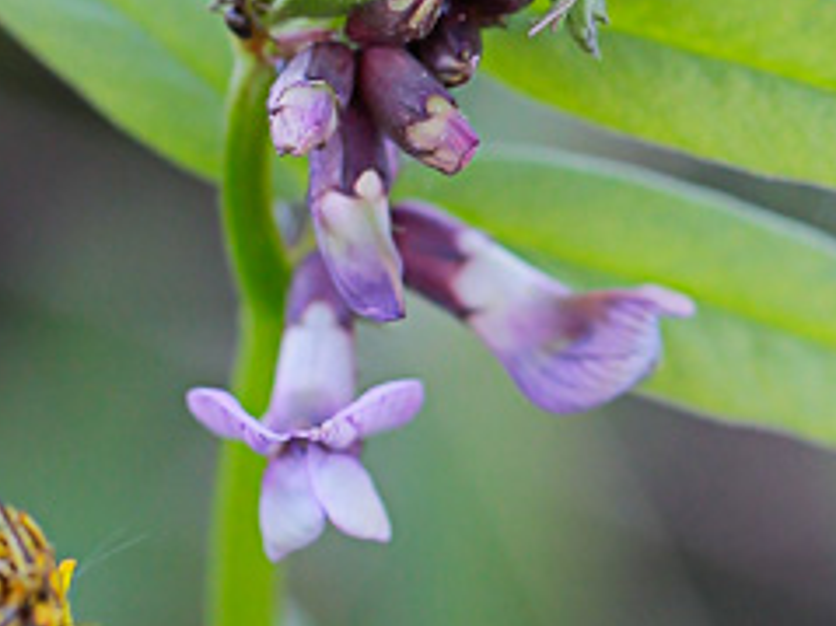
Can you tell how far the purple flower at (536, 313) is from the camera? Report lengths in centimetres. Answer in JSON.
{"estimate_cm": 17.1}
